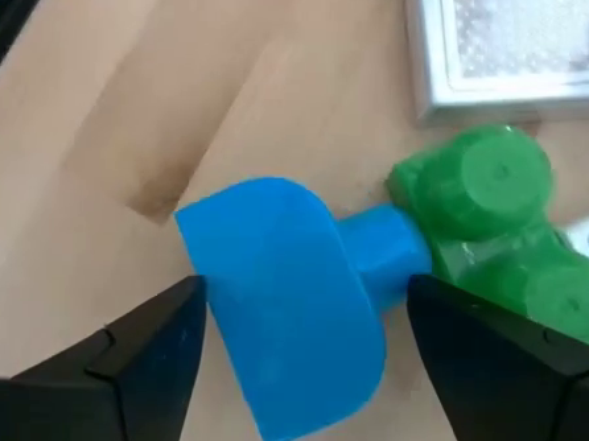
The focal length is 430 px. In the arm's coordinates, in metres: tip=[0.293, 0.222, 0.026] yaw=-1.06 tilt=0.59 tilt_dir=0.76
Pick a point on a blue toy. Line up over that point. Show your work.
Blue toy: at (295, 296)
Going straight down, the gripper lands at: (305, 291)
Gap right in the image ≈ -0.003 m
Gap up in the image ≈ -0.002 m
Image right, in the arm's axes = (cos(yaw), sin(yaw)) = (cos(-1.06), sin(-1.06)) = (0.489, -0.872)
Image up, in the arm's axes = (-sin(yaw), cos(yaw)) = (0.872, 0.489)
Move = gap right * image right + gap up * image up = -0.003 * (0.489, -0.872) + (-0.002) * (0.872, 0.489) = (-0.003, 0.002) m
Target = tip + move = (0.293, 0.222) + (-0.003, 0.002) = (0.290, 0.224) m
Distance to move = sqrt((-0.003)^2 + 0.002^2) = 0.004 m
Lined up before moving (within 0.02 m)? 0.004 < 0.02, so yes
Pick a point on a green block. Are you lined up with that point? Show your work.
Green block: at (502, 230)
Going straight down, the gripper lands at: (305, 291)
Gap right in the image ≈ 0.047 m
Gap up in the image ≈ 0.014 m
Image right, in the arm's axes = (cos(yaw), sin(yaw)) = (cos(-1.06), sin(-1.06)) = (0.489, -0.872)
Image up, in the arm's axes = (-sin(yaw), cos(yaw)) = (0.872, 0.489)
Move = gap right * image right + gap up * image up = 0.047 * (0.489, -0.872) + 0.014 * (0.872, 0.489) = (0.035, -0.034) m
Target = tip + move = (0.293, 0.222) + (0.035, -0.034) = (0.328, 0.188) m
Distance to move = sqrt(0.035^2 + (-0.034)^2) = 0.049 m
Lined up (within 0.02 m)? 0.049 >= 0.02, so no
